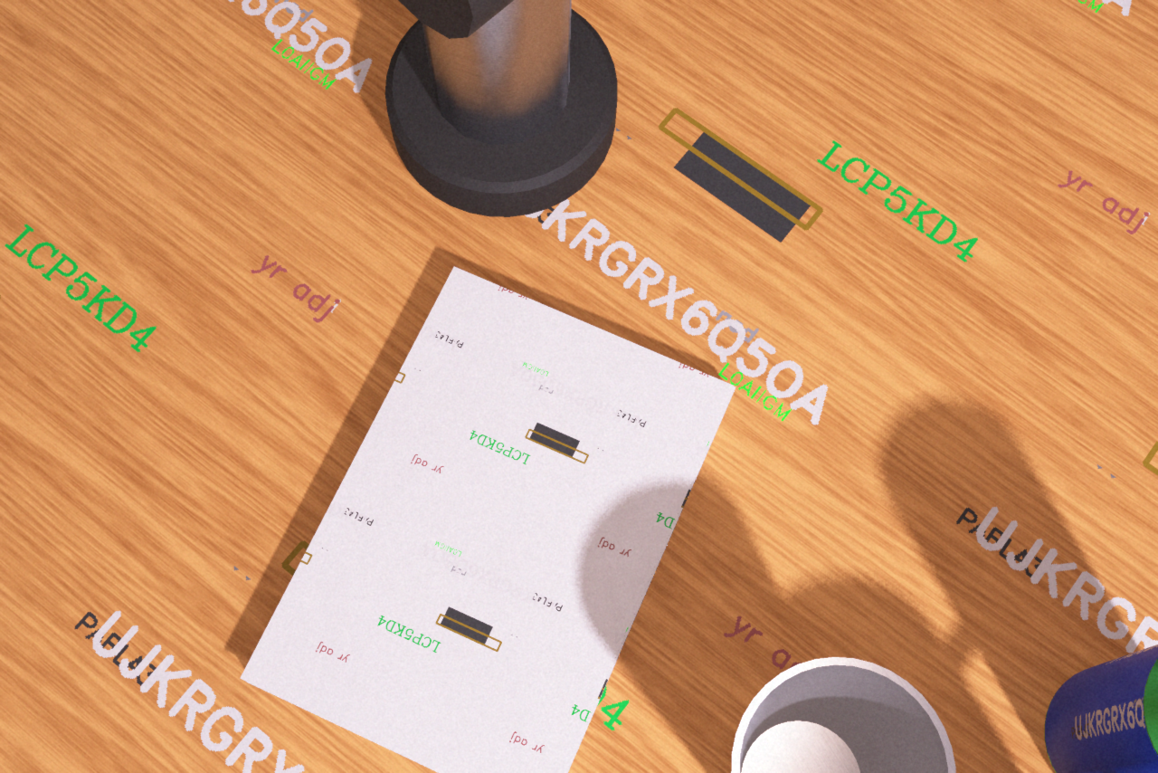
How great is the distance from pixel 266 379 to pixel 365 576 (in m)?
0.115

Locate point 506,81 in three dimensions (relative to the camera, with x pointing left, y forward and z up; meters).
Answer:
(0.033, 0.636, 0.138)

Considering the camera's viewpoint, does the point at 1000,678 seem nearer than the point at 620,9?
Yes

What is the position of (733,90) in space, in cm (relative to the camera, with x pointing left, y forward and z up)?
(-8.2, 74.4, 15.6)

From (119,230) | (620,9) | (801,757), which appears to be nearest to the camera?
(801,757)

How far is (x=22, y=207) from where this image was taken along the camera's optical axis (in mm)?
715

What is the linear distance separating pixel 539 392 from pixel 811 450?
5.32 inches

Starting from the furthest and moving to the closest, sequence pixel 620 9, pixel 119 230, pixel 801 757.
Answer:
pixel 620 9, pixel 119 230, pixel 801 757

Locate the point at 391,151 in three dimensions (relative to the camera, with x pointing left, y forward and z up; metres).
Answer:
(0.097, 0.729, 0.122)

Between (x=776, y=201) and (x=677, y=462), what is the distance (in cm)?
15.4

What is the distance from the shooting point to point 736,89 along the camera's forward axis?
2.441 ft

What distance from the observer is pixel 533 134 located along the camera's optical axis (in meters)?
0.692

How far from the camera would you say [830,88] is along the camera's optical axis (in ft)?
2.445

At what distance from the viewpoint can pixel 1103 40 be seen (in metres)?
0.757

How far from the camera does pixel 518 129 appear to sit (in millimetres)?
680

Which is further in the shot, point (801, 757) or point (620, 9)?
point (620, 9)

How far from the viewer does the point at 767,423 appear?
0.686 meters

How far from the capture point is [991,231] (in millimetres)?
720

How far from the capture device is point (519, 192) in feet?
2.261

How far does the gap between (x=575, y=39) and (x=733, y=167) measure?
0.104 metres

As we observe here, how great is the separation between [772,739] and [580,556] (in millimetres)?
119

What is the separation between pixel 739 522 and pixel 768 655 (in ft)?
0.209
